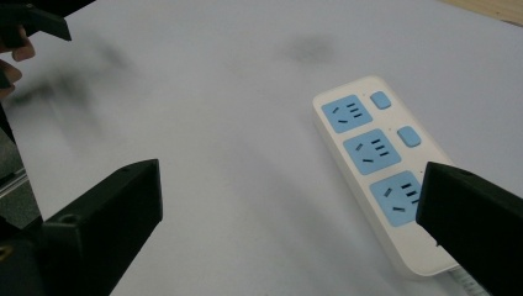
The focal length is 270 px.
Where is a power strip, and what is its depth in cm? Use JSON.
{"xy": [376, 160], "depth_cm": 20.7}
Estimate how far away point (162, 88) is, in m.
0.340
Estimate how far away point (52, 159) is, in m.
0.315
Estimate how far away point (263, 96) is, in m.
0.300
